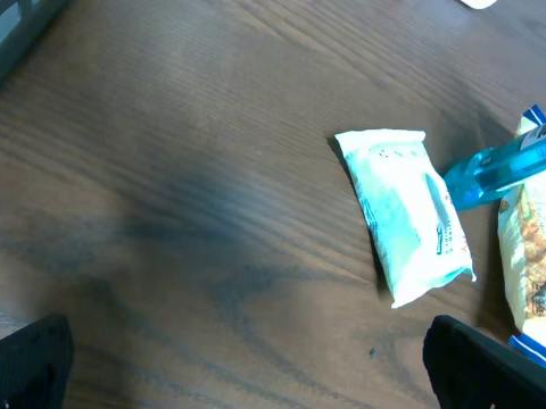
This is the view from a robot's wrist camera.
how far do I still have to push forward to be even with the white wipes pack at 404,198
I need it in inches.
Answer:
Something like 5.8 in.
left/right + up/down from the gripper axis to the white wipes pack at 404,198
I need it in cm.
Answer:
It's 10.3 cm to the right and 2.9 cm down in the gripper's frame.
